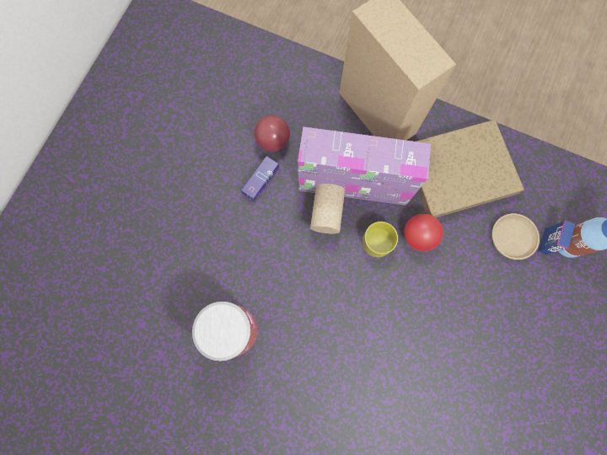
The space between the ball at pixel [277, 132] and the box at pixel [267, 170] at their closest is 0.8 cm.
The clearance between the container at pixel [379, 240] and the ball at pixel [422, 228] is 1.3 cm.
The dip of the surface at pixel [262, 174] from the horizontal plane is 1°.
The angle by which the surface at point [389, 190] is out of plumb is 0°.
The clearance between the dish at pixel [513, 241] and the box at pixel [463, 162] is 2.8 cm.
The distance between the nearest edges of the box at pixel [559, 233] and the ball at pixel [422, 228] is 15.8 cm.
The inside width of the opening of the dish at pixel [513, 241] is 6.8 cm.
